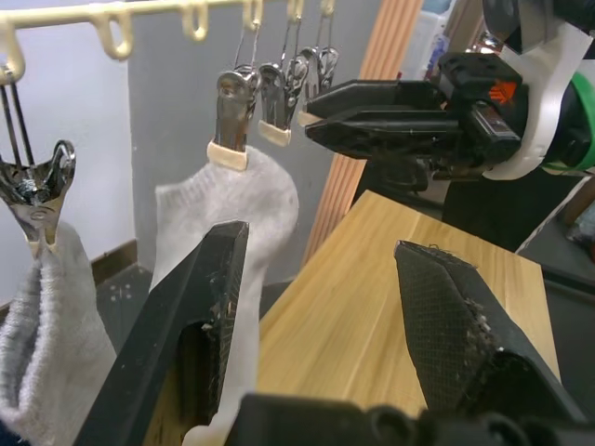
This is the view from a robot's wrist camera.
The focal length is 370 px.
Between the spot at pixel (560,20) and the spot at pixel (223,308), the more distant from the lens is the spot at pixel (560,20).
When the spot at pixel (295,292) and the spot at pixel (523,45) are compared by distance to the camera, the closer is the spot at pixel (523,45).
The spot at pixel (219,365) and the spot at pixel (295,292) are 32 centimeters apart.
